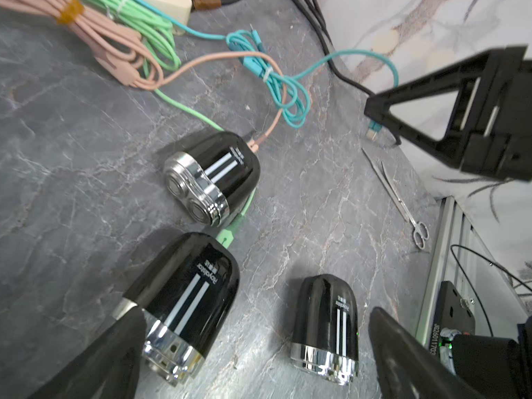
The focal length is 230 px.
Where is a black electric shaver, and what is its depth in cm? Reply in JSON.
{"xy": [184, 289], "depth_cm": 12.6}
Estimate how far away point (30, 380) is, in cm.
10.8
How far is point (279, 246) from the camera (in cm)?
21.0
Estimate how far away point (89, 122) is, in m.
0.158
